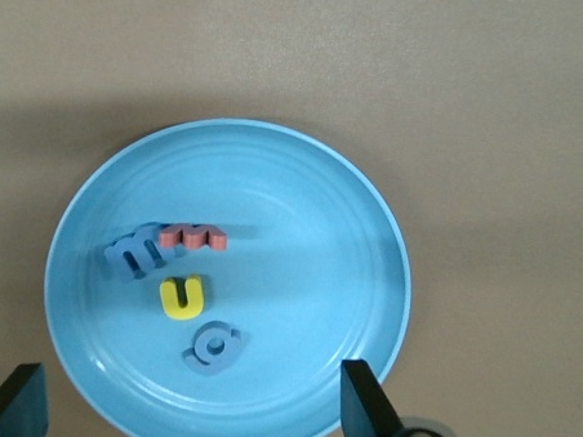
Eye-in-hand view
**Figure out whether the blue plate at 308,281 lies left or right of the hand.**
Right

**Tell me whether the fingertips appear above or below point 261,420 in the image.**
Above

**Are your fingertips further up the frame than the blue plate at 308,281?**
No

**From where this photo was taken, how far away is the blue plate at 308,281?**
286 mm

